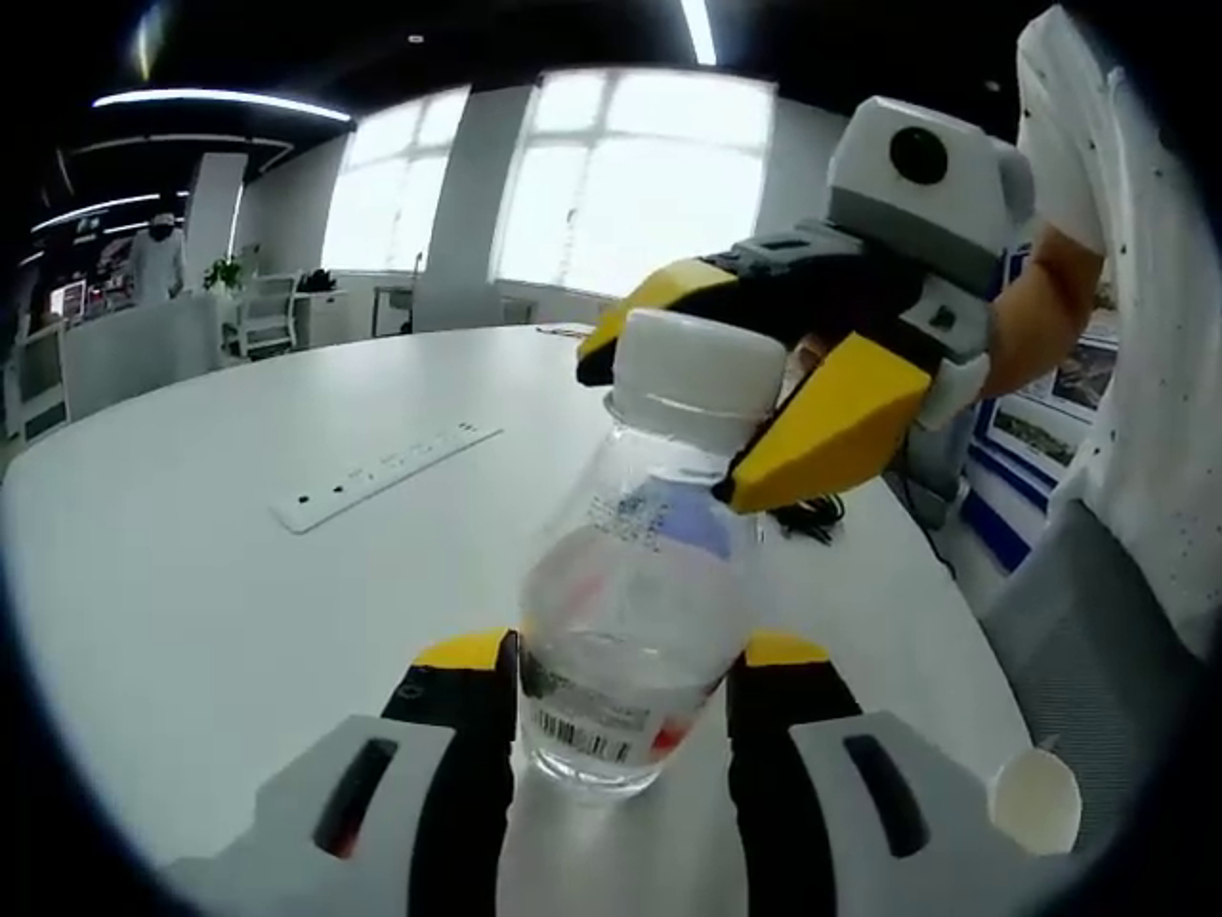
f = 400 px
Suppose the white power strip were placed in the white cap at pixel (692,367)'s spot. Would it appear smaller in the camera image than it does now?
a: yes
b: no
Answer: b
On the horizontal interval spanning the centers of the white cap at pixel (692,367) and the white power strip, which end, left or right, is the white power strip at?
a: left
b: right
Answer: a
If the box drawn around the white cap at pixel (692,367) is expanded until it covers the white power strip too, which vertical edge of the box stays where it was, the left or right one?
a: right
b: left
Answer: a
